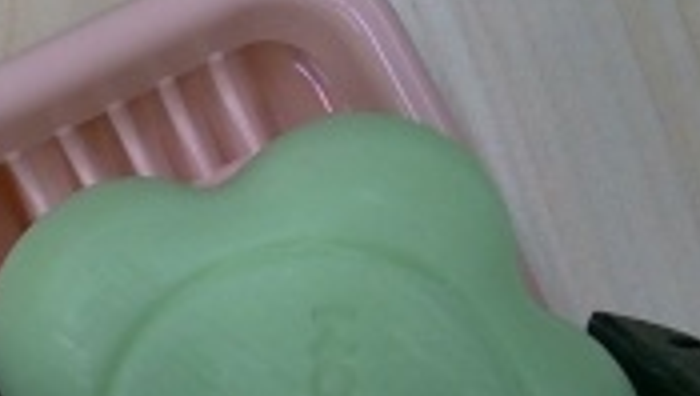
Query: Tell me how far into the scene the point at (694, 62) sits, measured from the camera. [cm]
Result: 17.4
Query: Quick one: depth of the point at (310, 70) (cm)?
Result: 13.4
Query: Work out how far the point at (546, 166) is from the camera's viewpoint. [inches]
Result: 6.6
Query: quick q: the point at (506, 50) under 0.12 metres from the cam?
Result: nope
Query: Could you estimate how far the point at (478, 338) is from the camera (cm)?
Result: 7.0
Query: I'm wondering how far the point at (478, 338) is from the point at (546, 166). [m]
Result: 0.102
